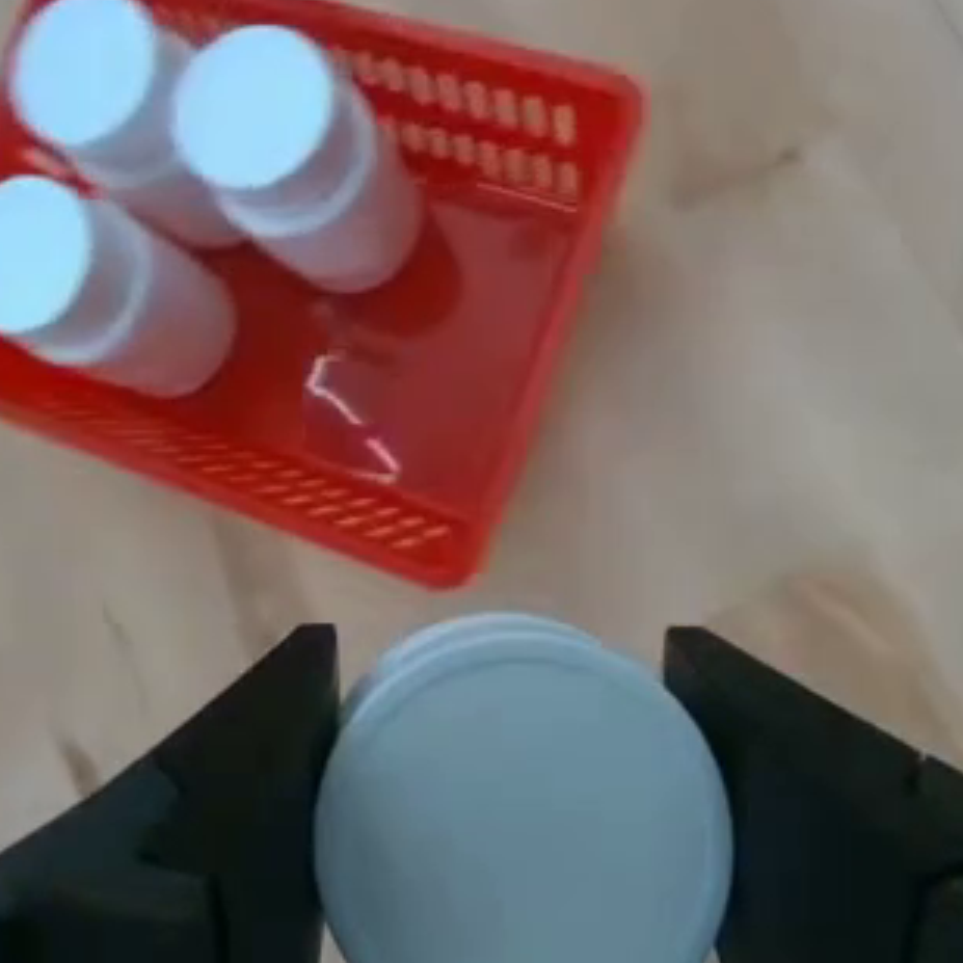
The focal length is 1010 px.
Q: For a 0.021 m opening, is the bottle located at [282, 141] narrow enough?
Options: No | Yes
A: No
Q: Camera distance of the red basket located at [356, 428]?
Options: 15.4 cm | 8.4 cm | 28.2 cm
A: 28.2 cm
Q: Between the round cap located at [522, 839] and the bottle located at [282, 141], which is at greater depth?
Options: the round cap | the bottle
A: the bottle
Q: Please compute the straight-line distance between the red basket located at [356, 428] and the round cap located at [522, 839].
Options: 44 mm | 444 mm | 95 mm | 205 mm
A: 205 mm
